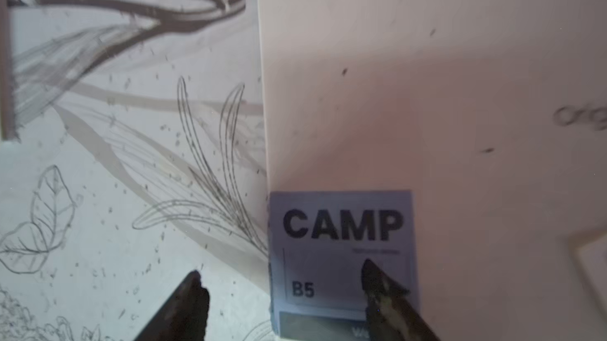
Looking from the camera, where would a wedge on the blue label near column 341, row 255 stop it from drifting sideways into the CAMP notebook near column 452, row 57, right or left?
Right.
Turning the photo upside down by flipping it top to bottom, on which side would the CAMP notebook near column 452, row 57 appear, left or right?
Right.
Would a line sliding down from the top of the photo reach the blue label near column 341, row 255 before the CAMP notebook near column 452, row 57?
No.
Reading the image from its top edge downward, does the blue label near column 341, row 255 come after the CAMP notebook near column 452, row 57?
Yes.
